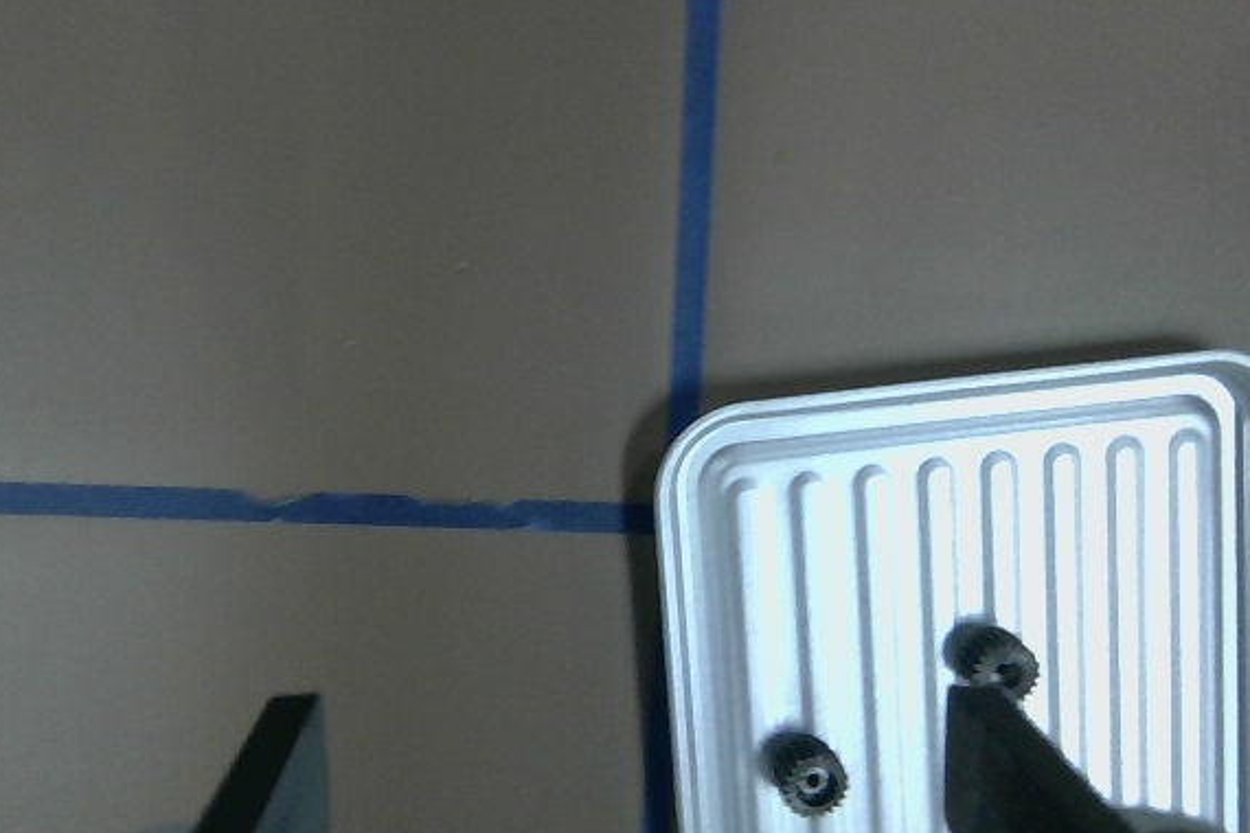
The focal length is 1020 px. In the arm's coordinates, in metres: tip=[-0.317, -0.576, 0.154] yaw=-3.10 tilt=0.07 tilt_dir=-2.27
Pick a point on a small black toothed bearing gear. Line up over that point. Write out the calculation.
Small black toothed bearing gear: pixel (803, 766)
Going straight down, the gripper lands at: (570, 506)
Gap right in the image ≈ 0.071 m
Gap up in the image ≈ -0.083 m
Image right, in the arm's axes = (cos(yaw), sin(yaw)) = (cos(-3.10), sin(-3.10)) = (-0.999, -0.042)
Image up, in the arm's axes = (-sin(yaw), cos(yaw)) = (0.042, -0.999)
Move = gap right × image right + gap up × image up = 0.071 × (-0.999, -0.042) + (-0.083) × (0.042, -0.999) = (-0.074, 0.080) m
New position = tip + move = (-0.317, -0.576) + (-0.074, 0.080) = (-0.391, -0.496) m
Length of the move = √((-0.074)² + 0.080²) = 0.109 m
Lined up already (within 0.02 m)? 0.109 ≥ 0.02, so no
